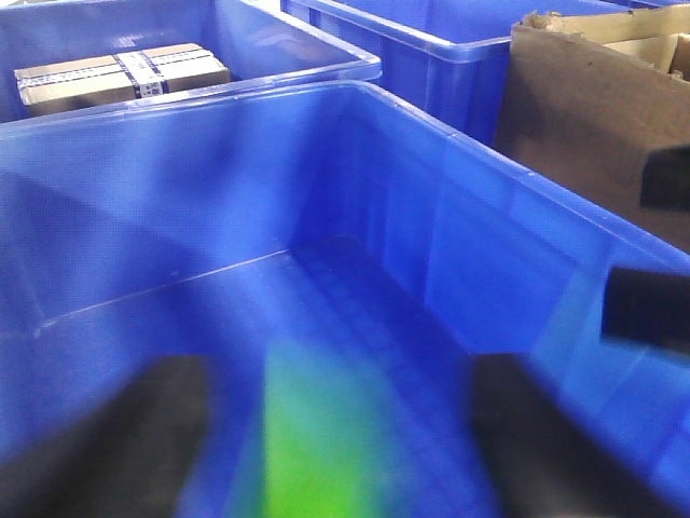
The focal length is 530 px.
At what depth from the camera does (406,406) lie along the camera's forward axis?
0.363m

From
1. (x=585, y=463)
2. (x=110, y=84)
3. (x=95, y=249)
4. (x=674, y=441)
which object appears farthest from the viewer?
(x=110, y=84)

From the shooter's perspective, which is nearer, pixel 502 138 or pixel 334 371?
pixel 334 371

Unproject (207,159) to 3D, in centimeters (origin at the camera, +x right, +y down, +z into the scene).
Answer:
(-9.7, -5.9, 41.6)

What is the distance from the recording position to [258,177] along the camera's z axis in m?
0.446

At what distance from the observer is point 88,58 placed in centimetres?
72.2

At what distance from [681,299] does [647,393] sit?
15.3 cm

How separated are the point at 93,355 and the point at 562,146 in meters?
0.442

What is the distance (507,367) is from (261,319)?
347mm

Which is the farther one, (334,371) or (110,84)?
(110,84)

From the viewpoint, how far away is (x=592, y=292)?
28.7cm

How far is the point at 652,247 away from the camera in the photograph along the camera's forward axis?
0.850 ft

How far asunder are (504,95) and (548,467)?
541mm

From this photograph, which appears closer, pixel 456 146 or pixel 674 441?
pixel 674 441

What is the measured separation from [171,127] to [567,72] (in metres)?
0.343

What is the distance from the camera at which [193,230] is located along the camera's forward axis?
1.446ft

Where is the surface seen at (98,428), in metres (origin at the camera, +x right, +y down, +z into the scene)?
(-0.037, 0.031, 0.085)

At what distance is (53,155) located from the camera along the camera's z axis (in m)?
0.360

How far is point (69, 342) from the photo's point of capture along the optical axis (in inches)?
16.14

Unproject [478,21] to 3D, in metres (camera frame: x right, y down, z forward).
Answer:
(0.237, -0.347, 0.869)

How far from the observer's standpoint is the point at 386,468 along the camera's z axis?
328 millimetres

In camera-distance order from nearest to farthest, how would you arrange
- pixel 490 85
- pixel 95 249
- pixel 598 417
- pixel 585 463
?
pixel 585 463 → pixel 598 417 → pixel 95 249 → pixel 490 85

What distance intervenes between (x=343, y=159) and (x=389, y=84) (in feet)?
0.661
